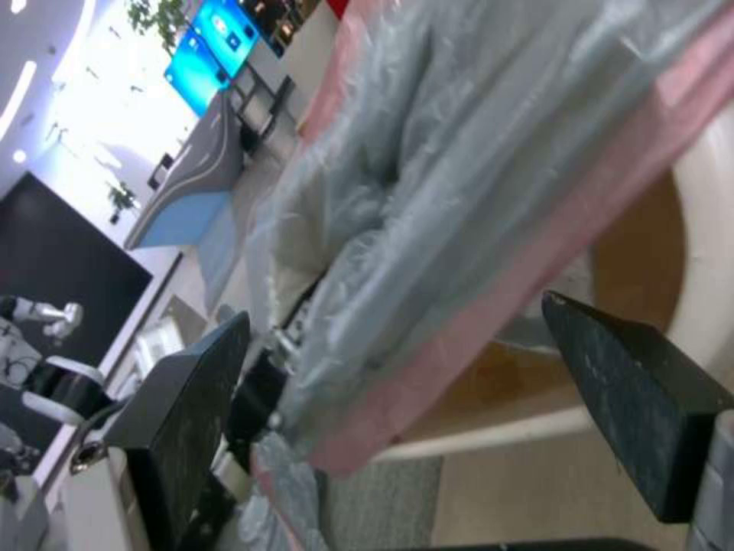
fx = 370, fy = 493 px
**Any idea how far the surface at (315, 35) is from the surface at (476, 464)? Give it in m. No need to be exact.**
0.94

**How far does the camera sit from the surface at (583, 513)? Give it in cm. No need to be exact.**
46

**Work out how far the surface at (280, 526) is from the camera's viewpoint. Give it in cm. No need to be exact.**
73

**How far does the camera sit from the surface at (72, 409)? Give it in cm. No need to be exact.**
216

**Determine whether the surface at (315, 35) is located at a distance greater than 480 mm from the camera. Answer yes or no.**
yes

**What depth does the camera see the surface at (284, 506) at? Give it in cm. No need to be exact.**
72

